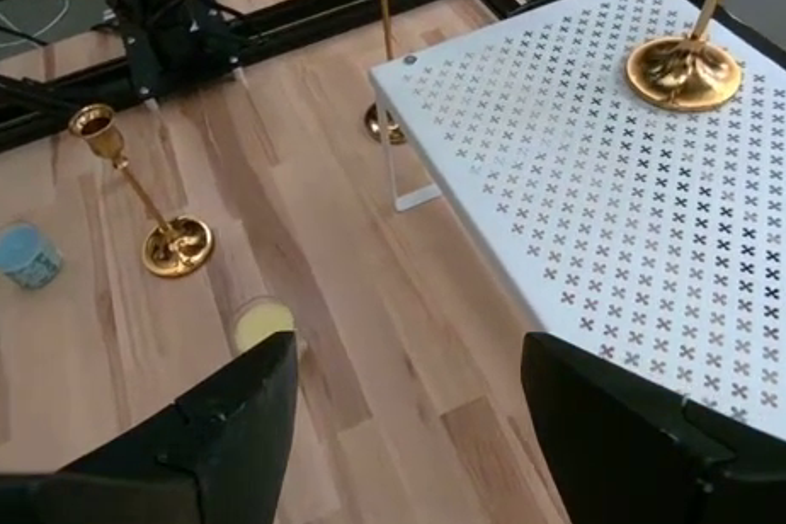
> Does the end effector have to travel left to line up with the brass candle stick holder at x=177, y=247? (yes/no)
Yes.
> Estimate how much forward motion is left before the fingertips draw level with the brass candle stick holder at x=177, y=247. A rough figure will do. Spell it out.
Thirty-eight centimetres.
